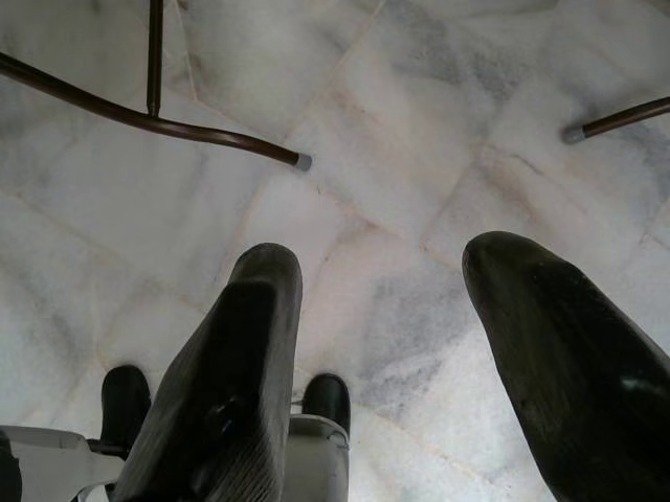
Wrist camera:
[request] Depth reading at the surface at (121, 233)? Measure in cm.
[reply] approx. 68.6 centimetres
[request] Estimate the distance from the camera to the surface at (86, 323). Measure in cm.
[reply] approx. 66.6 centimetres
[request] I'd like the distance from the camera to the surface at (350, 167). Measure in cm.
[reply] approx. 68.5 centimetres
